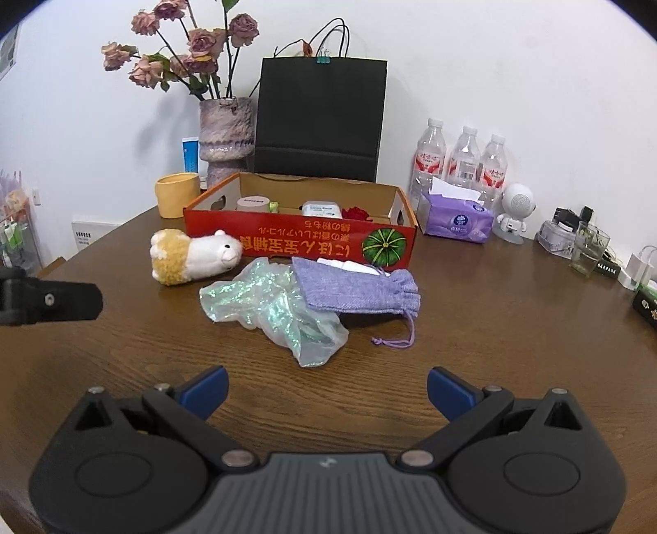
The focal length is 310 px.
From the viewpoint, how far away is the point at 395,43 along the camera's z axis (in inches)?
19.06

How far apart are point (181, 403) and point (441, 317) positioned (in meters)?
0.314

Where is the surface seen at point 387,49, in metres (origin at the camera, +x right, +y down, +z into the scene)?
(0.128, -0.543, 0.496)

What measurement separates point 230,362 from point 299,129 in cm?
47.5

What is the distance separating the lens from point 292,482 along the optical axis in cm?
4.9

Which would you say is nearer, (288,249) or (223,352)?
(223,352)

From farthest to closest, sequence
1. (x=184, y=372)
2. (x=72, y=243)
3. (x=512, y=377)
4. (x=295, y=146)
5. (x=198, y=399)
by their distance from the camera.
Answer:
(x=72, y=243)
(x=295, y=146)
(x=512, y=377)
(x=184, y=372)
(x=198, y=399)

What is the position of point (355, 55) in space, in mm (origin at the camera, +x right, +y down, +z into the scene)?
(59, -535, 520)

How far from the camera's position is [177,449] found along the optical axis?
54 millimetres

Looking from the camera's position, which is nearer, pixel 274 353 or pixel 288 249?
pixel 274 353

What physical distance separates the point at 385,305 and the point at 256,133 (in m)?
0.480

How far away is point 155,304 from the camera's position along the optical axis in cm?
32.1

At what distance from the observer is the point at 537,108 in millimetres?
474

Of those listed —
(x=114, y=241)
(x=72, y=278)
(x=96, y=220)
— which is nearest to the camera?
(x=72, y=278)

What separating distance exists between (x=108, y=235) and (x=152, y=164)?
1.369 feet

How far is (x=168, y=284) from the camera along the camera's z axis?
0.345 meters

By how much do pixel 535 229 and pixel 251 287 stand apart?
71.3cm

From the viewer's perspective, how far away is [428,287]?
397 millimetres

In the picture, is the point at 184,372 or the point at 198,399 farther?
the point at 184,372

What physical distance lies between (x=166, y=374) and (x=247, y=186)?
454 millimetres

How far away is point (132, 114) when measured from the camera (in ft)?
2.225

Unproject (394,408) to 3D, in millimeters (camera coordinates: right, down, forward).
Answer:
(54, 92, 236)

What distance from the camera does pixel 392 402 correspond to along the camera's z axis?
240 mm
